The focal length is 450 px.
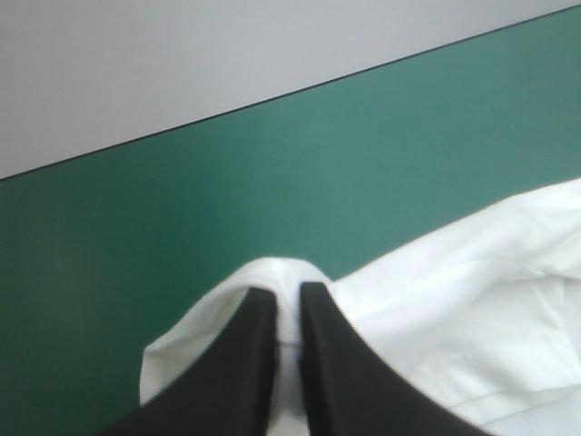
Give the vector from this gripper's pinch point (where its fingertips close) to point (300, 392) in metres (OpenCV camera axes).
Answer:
(0.002, 0.019, -0.004)

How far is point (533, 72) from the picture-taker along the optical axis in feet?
1.11

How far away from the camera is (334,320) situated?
9.4 cm

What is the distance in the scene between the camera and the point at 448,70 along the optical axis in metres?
0.34

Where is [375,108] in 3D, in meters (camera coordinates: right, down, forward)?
(0.065, -0.064, 0.331)

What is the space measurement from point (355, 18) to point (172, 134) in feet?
0.56

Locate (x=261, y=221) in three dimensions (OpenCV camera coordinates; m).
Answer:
(-0.016, 0.017, 0.295)

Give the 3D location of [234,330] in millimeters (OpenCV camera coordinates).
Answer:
(-10, 27, 90)

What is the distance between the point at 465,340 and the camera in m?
0.25

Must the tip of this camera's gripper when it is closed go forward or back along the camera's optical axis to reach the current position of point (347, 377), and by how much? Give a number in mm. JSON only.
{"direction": "back", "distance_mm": 46}

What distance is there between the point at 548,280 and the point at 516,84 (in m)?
0.15

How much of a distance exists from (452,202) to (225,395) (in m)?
0.26

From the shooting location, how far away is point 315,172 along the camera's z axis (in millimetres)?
309

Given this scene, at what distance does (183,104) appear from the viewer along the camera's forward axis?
333mm

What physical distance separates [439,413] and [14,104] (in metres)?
0.36

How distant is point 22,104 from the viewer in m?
0.33

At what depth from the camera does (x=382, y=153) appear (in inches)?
12.38

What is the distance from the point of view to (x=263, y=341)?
0.09m

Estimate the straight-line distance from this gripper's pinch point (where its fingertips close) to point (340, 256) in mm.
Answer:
165

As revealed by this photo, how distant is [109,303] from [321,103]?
20.0cm

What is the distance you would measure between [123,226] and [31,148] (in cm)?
9.3

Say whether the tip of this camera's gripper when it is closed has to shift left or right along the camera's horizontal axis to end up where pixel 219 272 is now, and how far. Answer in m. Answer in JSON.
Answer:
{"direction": "left", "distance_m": 0.044}
